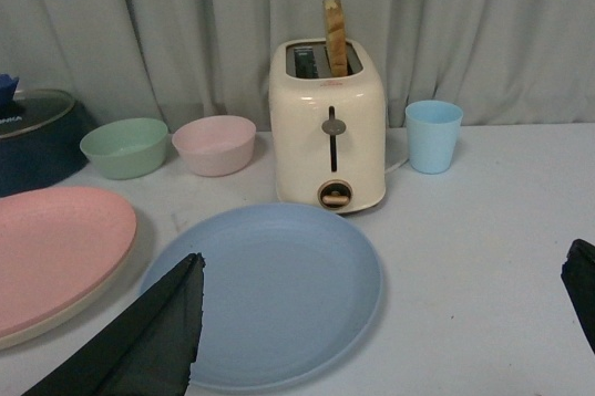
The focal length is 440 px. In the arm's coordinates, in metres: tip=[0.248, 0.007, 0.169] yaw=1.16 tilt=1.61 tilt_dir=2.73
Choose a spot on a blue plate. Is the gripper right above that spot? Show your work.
Blue plate: pixel (269, 290)
Going straight down, the gripper lands: below the picture
Gap right in the picture ≈ -0.075 m
Gap up in the picture ≈ 0.243 m
Picture right, in the arm's axes = (cos(yaw), sin(yaw)) = (cos(1.16), sin(1.16)) = (0.399, 0.917)
Picture up, in the arm's axes = (-sin(yaw), cos(yaw)) = (-0.917, 0.399)
Move = gap right * picture right + gap up * picture up = -0.075 * (0.399, 0.917) + 0.243 * (-0.917, 0.399) = (-0.253, 0.028) m
Target = tip + move = (0.248, 0.007) + (-0.253, 0.028) = (-0.005, 0.035) m
Distance to move = sqrt((-0.253)^2 + 0.028^2) = 0.255 m
Lined up (within 0.02 m)? 0.255 >= 0.02, so no
